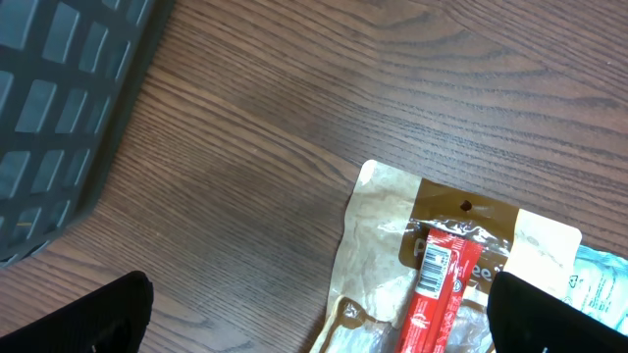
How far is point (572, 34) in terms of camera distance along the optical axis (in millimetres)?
223

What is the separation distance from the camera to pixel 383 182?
236mm

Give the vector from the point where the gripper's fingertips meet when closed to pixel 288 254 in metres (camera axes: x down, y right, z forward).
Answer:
(0.026, -0.019, 0.150)

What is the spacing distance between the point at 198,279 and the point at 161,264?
0.107ft

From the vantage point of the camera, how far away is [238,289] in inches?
9.84

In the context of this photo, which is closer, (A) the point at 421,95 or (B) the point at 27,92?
(B) the point at 27,92

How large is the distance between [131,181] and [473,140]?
0.26 meters

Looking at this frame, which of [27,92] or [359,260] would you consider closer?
[27,92]

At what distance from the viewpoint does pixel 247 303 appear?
250mm

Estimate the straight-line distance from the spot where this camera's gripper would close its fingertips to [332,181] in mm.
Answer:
148

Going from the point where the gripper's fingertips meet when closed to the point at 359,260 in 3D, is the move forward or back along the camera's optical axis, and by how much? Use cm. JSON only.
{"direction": "forward", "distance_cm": 14.3}

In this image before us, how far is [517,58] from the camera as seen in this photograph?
0.23m

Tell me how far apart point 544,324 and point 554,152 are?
211mm

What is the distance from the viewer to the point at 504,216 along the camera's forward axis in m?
0.22

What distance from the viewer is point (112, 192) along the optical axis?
0.25 meters

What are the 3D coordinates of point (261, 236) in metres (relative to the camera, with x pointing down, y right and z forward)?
(0.046, -0.041, 0.246)

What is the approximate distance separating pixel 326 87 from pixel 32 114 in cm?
17.0

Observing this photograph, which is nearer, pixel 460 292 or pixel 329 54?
pixel 460 292

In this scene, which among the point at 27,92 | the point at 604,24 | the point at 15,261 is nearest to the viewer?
the point at 27,92

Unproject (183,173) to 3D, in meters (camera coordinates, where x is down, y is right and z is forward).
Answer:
(-0.003, -0.102, 0.247)

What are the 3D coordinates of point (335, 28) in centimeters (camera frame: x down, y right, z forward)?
(-10.9, 1.5, 23.3)

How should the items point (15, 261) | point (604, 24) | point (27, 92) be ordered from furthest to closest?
point (604, 24) > point (15, 261) > point (27, 92)

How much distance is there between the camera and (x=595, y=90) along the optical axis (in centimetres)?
22.4

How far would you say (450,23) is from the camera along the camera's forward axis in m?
0.23

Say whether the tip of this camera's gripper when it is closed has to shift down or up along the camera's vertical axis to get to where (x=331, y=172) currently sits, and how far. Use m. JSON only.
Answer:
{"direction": "up", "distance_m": 0.038}

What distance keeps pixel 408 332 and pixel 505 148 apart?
5.80 inches

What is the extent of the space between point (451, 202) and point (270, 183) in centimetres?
13.3
